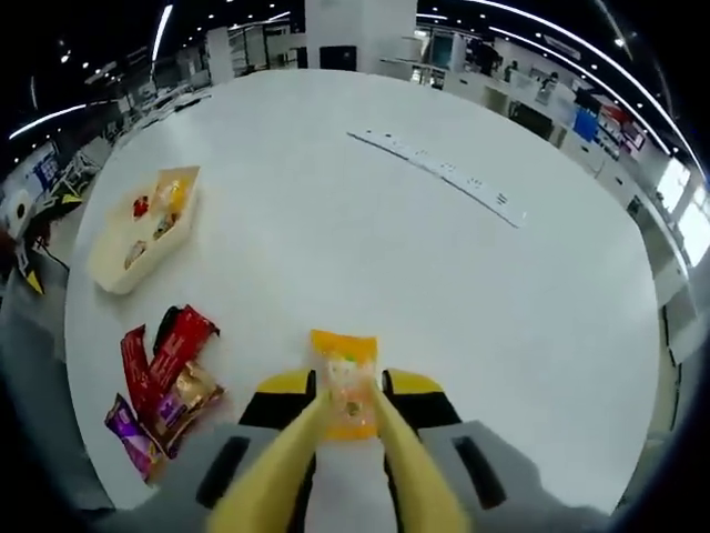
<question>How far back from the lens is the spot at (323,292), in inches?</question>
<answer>approx. 7.0 inches</answer>
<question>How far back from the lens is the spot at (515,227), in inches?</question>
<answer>approx. 8.9 inches</answer>
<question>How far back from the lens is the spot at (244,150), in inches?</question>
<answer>approx. 12.7 inches</answer>
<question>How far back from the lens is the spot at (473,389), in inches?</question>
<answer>approx. 5.2 inches</answer>
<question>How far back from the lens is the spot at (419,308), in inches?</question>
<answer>approx. 6.7 inches</answer>
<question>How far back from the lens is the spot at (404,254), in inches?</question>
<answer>approx. 7.9 inches</answer>
